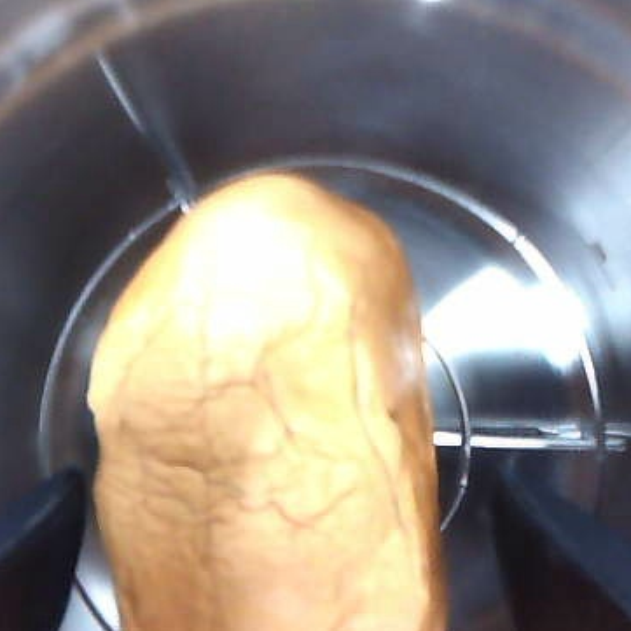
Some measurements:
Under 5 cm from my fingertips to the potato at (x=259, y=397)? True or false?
True.
